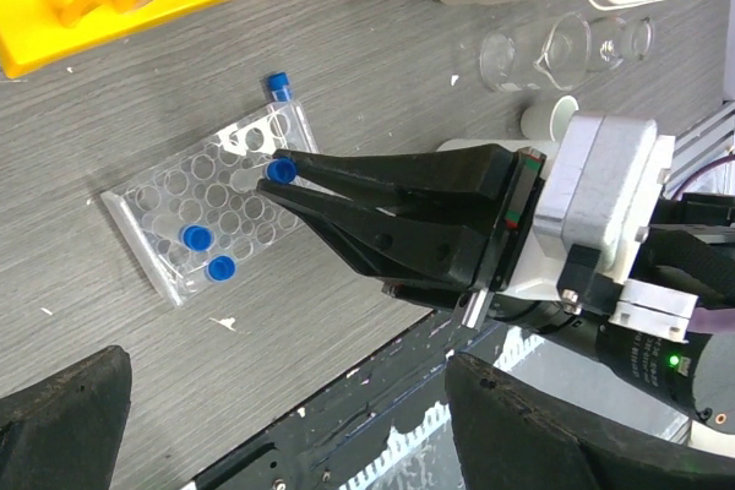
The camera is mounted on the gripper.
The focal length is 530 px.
Q1. If the gripper is at the image centre, which way, right or left, must it move in the image to get away from the small blue-capped tube at pixel (196, 234)?
1) right
2) left
A1. 1) right

Q2. Does moving the small blue-capped tube at pixel (196, 234) to the image centre require increasing its x-coordinate?
1) no
2) yes
A2. 2) yes

